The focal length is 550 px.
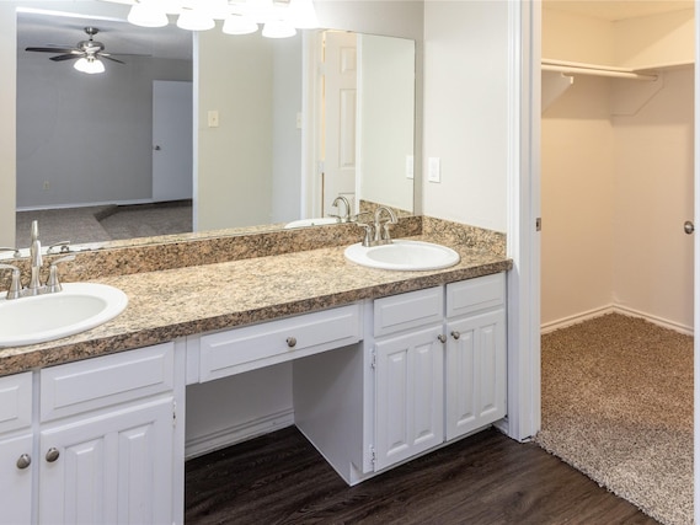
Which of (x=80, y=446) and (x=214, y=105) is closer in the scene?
(x=80, y=446)

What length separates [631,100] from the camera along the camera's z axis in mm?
3552

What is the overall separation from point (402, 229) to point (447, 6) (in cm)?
97

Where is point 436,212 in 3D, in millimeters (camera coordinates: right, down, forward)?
(394, -231, 2507)

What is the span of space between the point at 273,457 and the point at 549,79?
238 centimetres

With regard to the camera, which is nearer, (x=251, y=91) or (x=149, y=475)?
(x=149, y=475)

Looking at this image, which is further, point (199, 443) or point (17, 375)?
point (199, 443)

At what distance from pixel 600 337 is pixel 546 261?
22.5 inches

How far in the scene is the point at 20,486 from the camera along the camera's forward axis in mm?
1270

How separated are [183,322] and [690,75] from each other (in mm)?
3343

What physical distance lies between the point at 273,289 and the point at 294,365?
2.24 ft

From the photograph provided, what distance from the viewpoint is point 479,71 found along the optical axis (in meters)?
2.20

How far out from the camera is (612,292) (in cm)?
387

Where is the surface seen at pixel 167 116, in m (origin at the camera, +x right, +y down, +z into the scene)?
(-0.65, -0.53, 1.97)

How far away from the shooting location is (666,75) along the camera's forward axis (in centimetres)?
339

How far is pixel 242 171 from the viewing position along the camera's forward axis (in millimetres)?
2154

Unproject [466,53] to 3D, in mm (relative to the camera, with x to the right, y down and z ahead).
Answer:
(482, -862, 2258)

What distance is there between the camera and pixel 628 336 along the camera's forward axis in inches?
134

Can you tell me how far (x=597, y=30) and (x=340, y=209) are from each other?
89.0 inches

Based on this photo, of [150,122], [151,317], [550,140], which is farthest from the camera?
[550,140]

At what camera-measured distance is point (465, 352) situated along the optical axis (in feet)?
6.81

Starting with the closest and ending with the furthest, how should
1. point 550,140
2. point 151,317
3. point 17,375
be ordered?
point 17,375 < point 151,317 < point 550,140

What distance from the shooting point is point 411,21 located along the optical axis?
96.6 inches
